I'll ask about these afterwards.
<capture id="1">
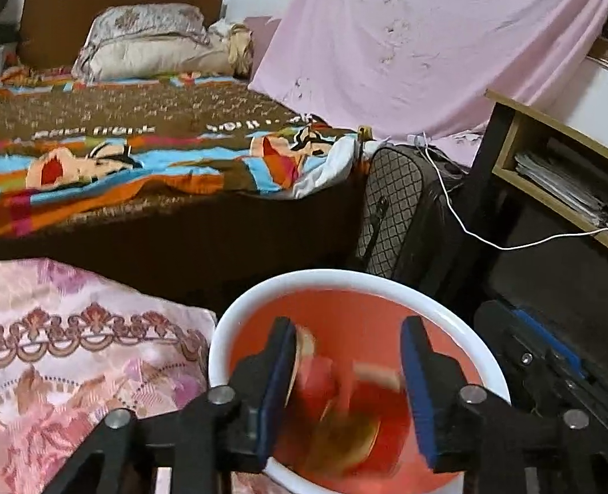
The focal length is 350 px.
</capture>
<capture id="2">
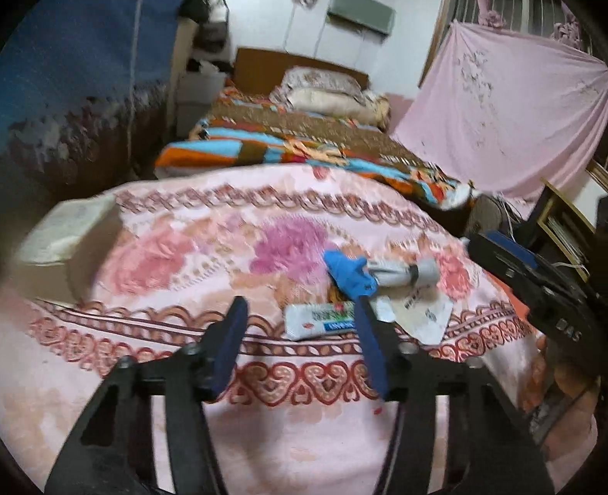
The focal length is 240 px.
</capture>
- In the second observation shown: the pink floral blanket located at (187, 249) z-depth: 175 mm
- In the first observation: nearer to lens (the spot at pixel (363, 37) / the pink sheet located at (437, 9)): the pink sheet located at (437, 9)
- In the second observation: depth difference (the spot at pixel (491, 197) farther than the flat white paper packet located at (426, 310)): 555 mm
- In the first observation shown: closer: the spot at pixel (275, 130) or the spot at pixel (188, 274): the spot at pixel (188, 274)
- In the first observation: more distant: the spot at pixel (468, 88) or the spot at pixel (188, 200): the spot at pixel (468, 88)
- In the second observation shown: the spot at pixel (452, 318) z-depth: 175 mm
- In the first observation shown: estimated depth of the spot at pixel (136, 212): 550 mm
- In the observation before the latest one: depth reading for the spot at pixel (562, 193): 493 mm
